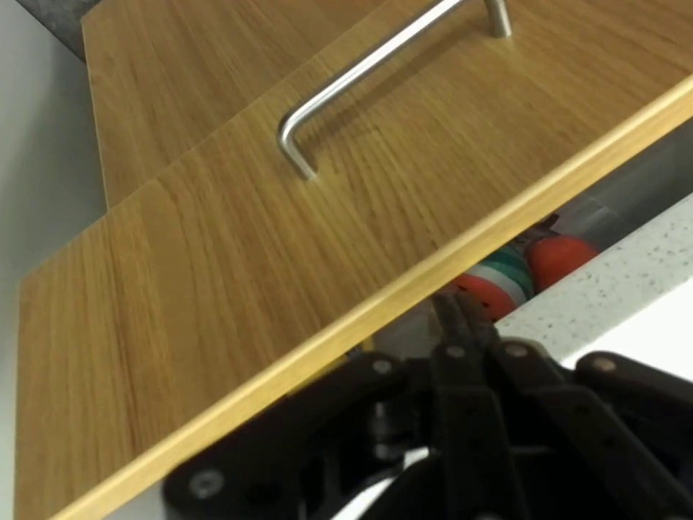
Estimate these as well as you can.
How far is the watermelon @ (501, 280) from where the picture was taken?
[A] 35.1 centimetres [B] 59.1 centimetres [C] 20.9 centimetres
A
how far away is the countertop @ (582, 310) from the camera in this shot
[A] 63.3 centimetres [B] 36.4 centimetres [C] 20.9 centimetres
C
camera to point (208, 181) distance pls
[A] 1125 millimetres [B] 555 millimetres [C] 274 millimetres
C
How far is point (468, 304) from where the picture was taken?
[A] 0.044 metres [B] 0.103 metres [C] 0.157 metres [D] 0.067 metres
C
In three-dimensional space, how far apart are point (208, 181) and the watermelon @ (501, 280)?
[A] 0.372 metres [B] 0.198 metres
B
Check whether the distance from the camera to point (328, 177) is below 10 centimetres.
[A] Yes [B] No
B
